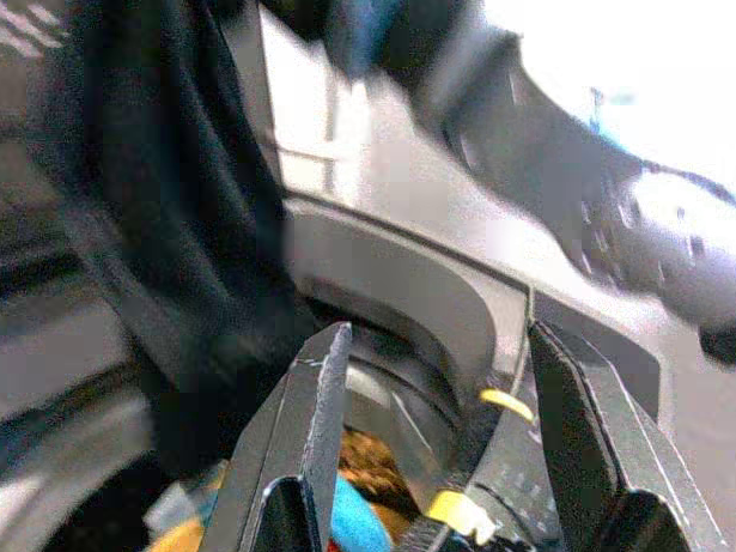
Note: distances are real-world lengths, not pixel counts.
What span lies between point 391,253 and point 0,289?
11.18 inches

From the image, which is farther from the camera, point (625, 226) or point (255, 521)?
point (625, 226)

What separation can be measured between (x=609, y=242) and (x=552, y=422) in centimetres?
7.7

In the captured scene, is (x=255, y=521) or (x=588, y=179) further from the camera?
(x=588, y=179)

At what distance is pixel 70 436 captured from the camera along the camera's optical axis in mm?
399

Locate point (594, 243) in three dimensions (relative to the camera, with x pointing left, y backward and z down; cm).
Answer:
(-7.0, -14.7, -1.0)

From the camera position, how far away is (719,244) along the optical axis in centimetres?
13.2

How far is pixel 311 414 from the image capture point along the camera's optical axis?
0.253 ft

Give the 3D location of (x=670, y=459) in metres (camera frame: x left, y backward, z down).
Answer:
(-0.043, -0.067, 0.026)

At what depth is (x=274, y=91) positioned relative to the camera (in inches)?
17.79

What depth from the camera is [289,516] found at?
70 mm

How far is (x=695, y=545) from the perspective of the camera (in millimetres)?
60

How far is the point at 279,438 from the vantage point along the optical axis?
0.07m

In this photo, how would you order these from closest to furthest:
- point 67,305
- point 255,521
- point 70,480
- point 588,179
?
1. point 255,521
2. point 588,179
3. point 67,305
4. point 70,480

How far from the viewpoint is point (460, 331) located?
1.291 feet

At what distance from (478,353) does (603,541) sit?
1.022 feet

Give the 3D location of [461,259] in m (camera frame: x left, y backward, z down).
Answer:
(-0.078, -0.407, -0.014)

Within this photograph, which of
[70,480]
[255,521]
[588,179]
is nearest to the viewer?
[255,521]

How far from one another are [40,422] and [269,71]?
34.7 centimetres

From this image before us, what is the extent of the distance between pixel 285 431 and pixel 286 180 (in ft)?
1.44

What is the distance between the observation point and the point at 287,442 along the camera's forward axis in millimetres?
73

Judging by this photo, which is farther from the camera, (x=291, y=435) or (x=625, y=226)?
(x=625, y=226)

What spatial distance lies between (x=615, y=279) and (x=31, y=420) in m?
0.42
